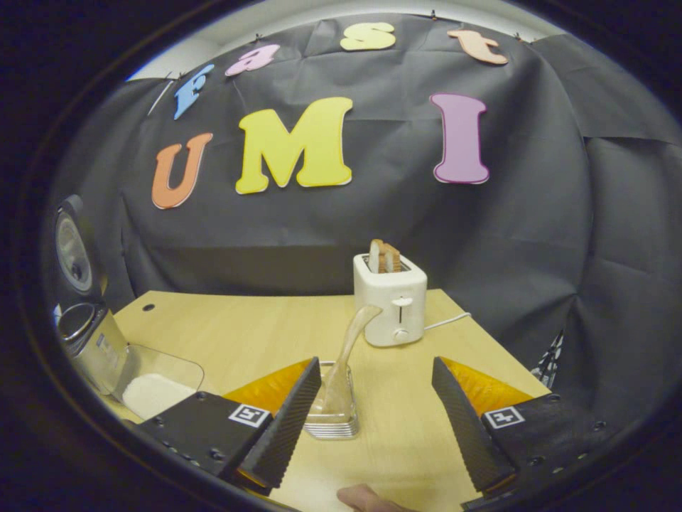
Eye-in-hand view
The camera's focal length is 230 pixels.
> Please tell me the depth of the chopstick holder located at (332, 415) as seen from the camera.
0.206 meters
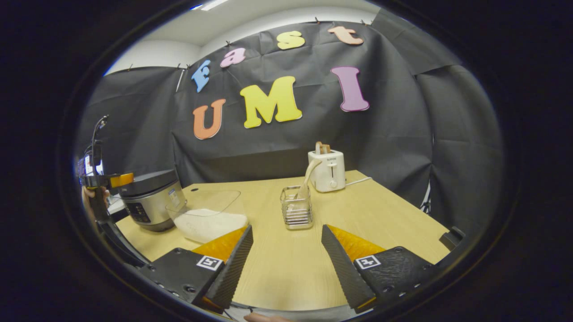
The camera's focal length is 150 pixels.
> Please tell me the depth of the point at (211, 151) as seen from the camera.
0.905 meters
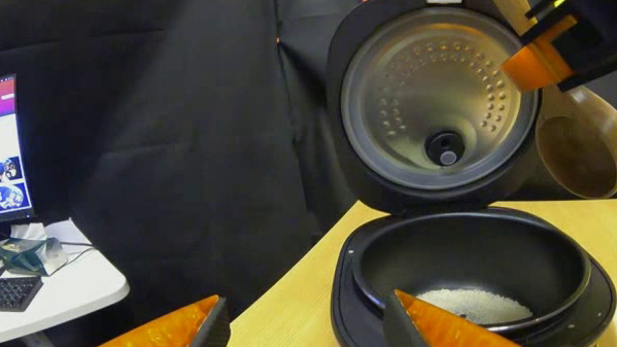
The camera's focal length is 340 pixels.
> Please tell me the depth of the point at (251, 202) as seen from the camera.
0.910 meters
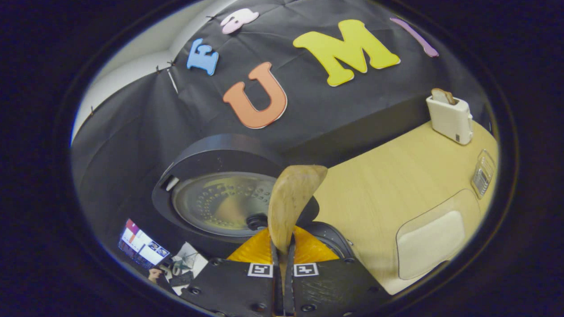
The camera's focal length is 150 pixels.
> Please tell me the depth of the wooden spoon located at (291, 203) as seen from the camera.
0.095 meters
